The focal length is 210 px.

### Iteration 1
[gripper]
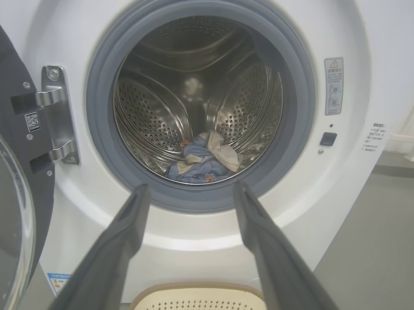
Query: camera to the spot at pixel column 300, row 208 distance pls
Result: 0.389m

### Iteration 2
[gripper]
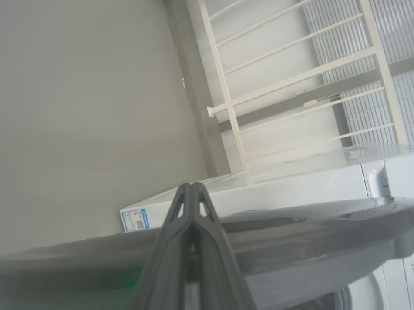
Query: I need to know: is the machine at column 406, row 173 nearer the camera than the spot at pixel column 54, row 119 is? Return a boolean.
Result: True
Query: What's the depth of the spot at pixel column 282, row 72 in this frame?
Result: 1.182m

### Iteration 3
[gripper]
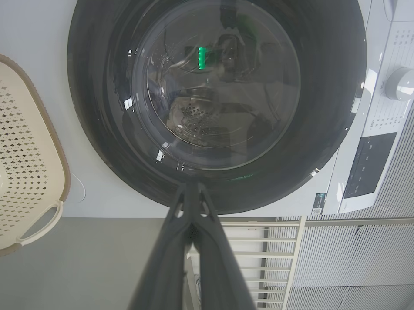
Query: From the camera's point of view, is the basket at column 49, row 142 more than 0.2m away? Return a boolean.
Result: True
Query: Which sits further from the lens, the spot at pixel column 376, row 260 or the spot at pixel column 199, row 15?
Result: The spot at pixel column 376, row 260
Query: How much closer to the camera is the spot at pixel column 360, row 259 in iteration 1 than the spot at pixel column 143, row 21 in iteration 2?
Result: 0.533m
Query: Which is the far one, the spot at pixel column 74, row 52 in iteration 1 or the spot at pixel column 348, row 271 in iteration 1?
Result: The spot at pixel column 348, row 271 in iteration 1
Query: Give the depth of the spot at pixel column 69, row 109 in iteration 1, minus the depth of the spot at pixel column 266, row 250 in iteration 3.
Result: -1.583m
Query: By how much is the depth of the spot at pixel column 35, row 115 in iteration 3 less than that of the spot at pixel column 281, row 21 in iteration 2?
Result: 0.760m
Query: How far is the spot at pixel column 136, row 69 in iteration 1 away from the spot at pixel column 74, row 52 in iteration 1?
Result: 0.363m
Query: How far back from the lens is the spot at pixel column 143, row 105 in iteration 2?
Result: 1.026m
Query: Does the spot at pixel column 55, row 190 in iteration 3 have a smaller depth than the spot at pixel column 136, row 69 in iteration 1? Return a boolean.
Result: True
